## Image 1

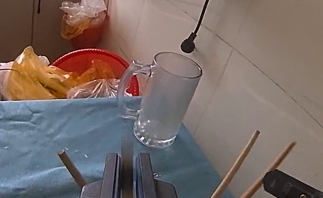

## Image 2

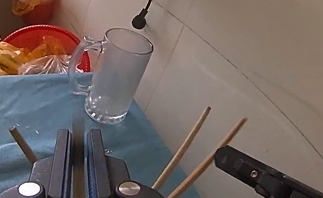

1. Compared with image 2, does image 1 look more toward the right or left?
Left
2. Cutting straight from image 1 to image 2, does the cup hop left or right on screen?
Left
